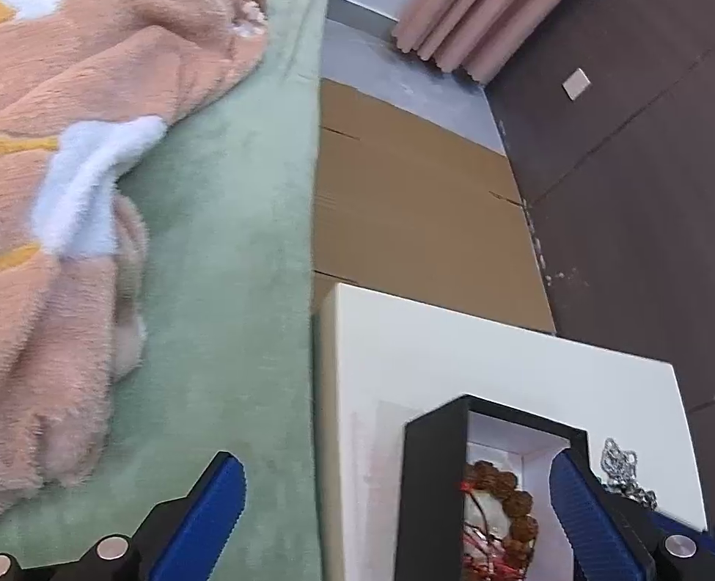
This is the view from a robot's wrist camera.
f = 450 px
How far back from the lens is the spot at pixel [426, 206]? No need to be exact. Approx. 113 centimetres
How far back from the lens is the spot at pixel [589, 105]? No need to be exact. Approx. 115 centimetres
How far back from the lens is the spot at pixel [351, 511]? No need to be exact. Approx. 22 centimetres
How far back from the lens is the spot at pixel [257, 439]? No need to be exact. Approx. 23 centimetres
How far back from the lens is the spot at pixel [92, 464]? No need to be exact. Approx. 18 centimetres
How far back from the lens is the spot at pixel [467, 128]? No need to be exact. Approx. 146 centimetres
